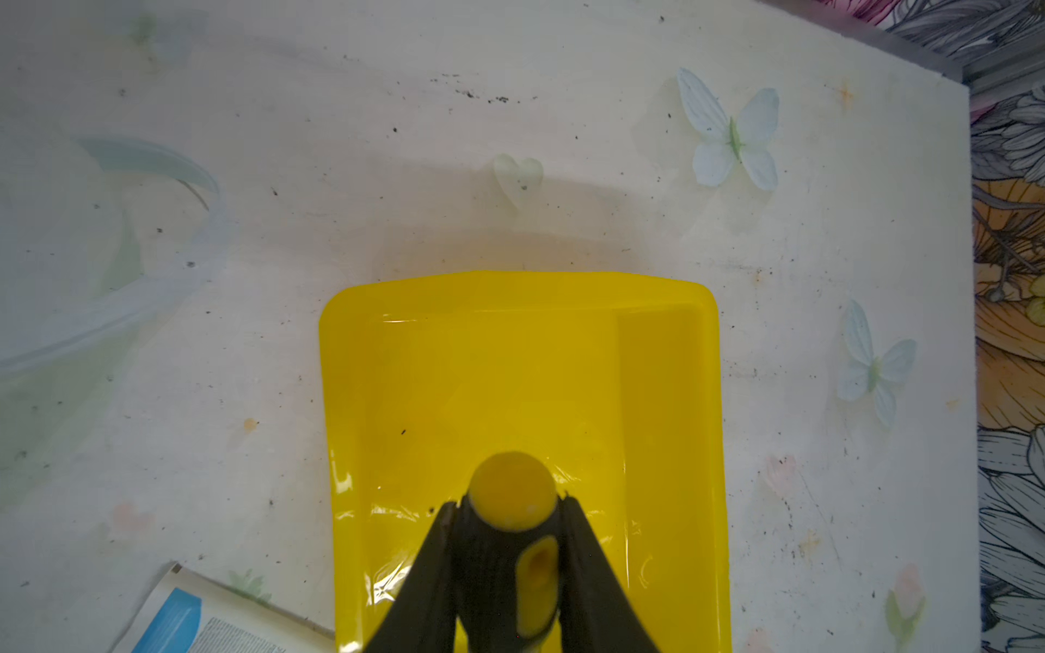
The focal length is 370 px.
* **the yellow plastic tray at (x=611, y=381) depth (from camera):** 24.2 centimetres
